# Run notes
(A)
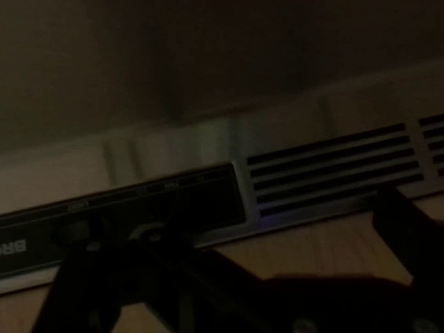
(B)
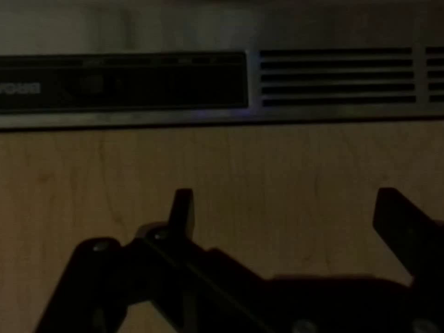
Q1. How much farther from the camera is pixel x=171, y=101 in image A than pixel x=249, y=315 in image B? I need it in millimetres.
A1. 85 mm

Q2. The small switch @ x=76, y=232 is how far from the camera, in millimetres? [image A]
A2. 161 mm

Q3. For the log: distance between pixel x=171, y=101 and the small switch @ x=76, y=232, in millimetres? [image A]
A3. 76 mm

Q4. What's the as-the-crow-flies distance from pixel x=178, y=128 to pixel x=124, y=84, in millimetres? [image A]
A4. 37 mm

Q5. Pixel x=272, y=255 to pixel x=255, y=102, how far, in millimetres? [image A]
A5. 75 mm

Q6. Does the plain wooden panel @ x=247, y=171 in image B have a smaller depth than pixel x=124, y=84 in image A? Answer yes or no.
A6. No

